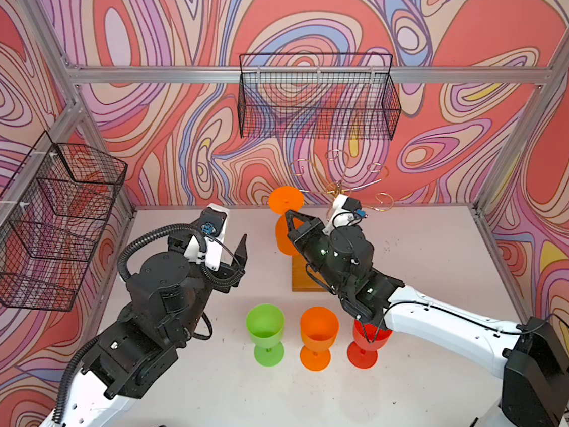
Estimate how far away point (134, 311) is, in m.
0.46
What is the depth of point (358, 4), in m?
0.84
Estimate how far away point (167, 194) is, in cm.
123.5
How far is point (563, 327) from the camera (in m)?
0.91
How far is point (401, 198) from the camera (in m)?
1.27
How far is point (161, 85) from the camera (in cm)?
97.0
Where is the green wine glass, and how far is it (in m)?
(266, 321), 0.839 m
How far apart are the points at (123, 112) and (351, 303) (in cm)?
82.7
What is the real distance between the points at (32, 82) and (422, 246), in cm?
109.6
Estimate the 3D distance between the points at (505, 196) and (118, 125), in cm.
118.2
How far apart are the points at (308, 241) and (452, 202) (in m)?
0.84
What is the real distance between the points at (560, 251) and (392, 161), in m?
0.51
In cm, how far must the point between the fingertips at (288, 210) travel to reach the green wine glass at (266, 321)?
26.4
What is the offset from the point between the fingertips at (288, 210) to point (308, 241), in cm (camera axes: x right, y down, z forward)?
3.7, 6.2, -7.9
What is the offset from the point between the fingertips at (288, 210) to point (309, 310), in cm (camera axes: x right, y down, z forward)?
4.5, 21.3, 4.8
